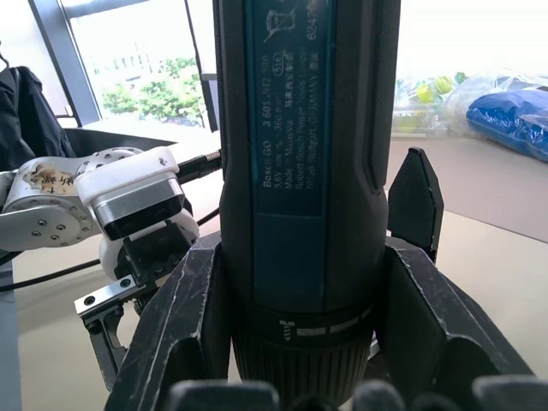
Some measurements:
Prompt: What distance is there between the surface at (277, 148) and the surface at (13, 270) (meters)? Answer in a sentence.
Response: The straight-line distance between the surface at (277, 148) and the surface at (13, 270) is 0.394 m.

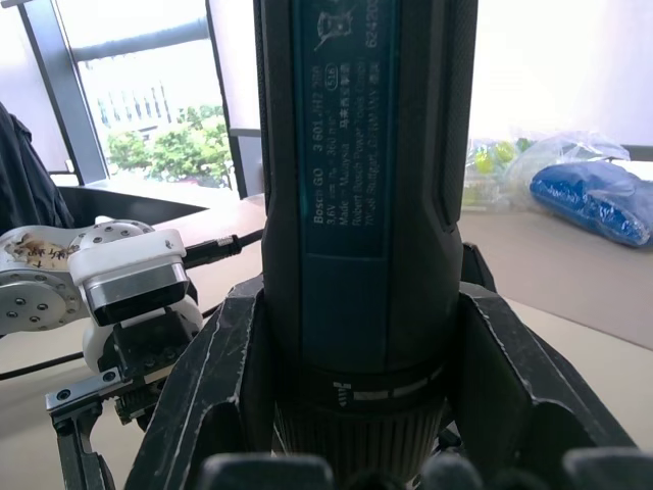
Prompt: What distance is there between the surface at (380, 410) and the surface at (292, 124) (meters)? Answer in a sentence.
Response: The straight-line distance between the surface at (380, 410) and the surface at (292, 124) is 0.051 m.

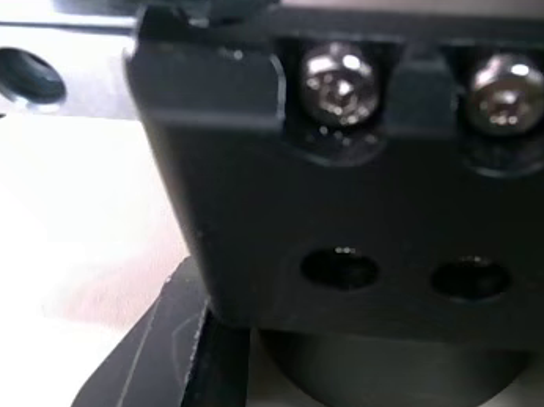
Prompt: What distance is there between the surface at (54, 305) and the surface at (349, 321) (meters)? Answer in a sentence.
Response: The straight-line distance between the surface at (54, 305) and the surface at (349, 321) is 0.062 m.

